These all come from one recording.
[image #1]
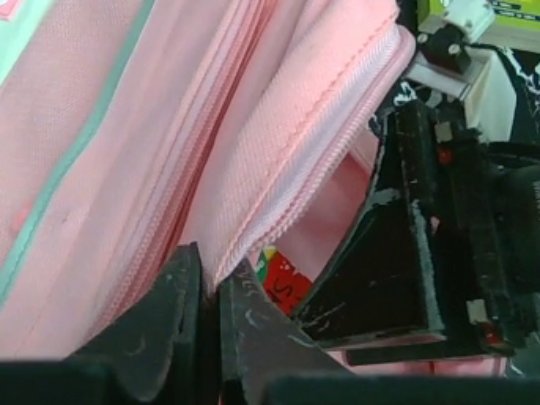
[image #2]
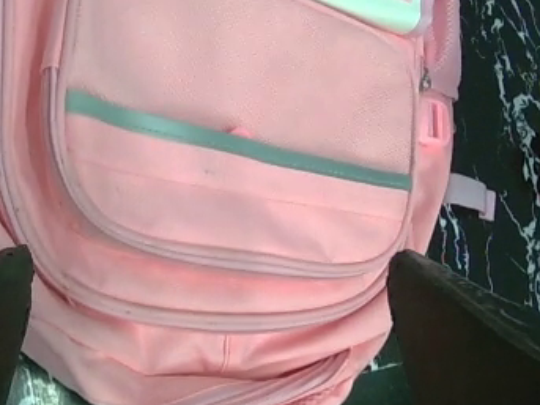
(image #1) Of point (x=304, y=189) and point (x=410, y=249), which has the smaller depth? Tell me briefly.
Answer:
Going with point (x=304, y=189).
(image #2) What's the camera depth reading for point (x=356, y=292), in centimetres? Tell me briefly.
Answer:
Looks like 34.7 cm.
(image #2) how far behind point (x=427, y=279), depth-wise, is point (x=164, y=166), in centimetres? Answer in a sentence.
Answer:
Point (x=164, y=166) sits 14.2 cm further back.
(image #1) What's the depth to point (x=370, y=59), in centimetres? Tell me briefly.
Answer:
Roughly 14.6 cm.
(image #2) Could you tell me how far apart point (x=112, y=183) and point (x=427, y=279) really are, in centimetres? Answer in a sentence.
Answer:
It comes to 16.1 cm.
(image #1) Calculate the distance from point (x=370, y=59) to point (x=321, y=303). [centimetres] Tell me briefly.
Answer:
About 16.3 cm, straight-line.
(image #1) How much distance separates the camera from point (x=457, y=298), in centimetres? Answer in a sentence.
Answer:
I'd estimate 27.5 cm.
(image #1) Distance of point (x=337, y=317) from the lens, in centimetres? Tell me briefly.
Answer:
Estimated at 28.2 cm.
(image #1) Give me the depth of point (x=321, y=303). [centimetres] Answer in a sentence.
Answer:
It's about 28.8 cm away.
